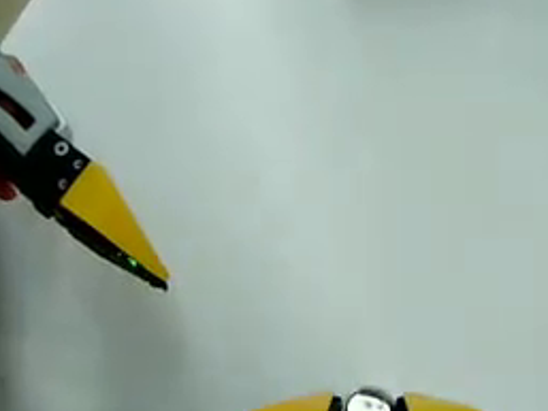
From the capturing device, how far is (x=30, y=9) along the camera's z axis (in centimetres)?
42.1

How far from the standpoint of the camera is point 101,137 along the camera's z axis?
271mm

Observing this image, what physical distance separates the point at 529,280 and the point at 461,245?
1.51 inches

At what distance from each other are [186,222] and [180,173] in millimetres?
35

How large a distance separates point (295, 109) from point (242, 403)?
17.8 centimetres

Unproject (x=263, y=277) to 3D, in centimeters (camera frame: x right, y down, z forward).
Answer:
(-0.5, 3.3, 20.2)

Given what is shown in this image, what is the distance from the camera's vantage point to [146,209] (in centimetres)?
23.2

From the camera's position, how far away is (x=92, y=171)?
0.15 m

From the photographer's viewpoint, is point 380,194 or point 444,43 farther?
point 444,43

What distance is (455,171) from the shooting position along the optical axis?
235 mm

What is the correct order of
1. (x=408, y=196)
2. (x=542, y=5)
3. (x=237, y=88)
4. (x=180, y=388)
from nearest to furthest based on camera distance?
(x=180, y=388), (x=408, y=196), (x=237, y=88), (x=542, y=5)

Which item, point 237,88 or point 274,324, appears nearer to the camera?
point 274,324

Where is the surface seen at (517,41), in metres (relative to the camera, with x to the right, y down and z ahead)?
(0.204, -0.143, 0.326)

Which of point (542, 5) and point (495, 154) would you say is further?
point (542, 5)

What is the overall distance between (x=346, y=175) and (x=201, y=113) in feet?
0.34

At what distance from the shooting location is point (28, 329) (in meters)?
0.19

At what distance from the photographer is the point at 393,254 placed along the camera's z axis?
20.5 cm

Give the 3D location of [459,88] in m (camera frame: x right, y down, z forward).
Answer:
(0.126, -0.081, 0.283)

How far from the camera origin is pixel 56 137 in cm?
15.3

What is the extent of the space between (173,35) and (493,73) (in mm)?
256

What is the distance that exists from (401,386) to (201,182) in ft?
0.48

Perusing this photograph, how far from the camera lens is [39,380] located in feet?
0.57

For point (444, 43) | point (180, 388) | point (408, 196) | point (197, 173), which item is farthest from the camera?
point (444, 43)
